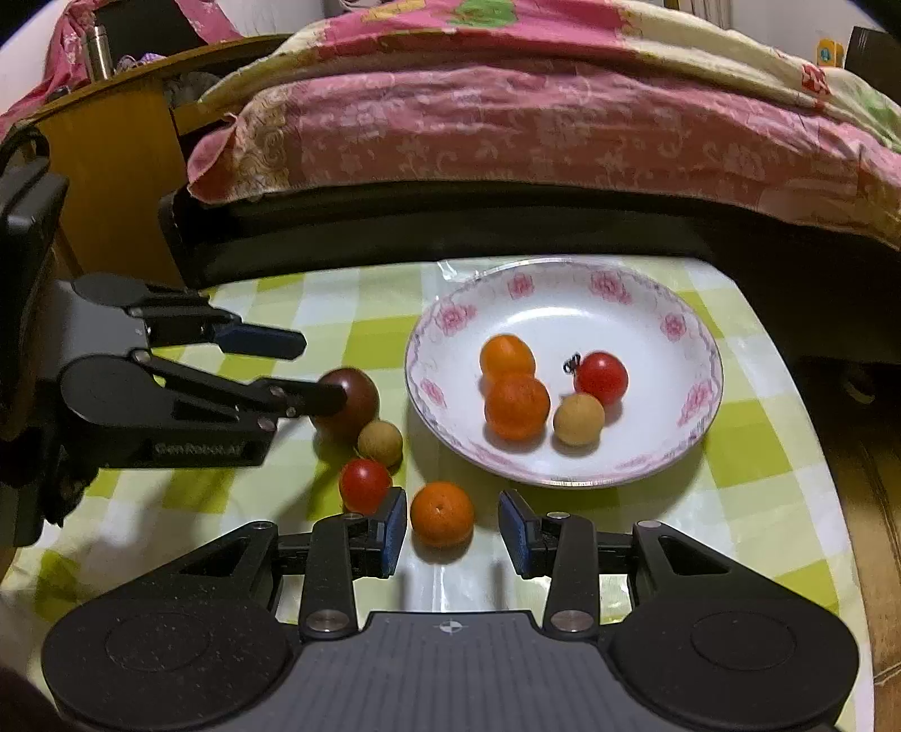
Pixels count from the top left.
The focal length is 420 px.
Operator: For the pink floral quilt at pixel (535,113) and the small red tomato, whose distance to the camera is larger?
Robot: The pink floral quilt
Operator: Which is further into the scene, the white floral plate or the tan longan?
Robot: The white floral plate
Operator: Please tell me the depth of the dark plum as seen from the camera. (Unit: m) Round it.
Robot: Around 0.22 metres
Operator: What depth would a depth sensor at the camera report for the orange? (Unit: m) Round it.
Robot: Around 0.18 metres
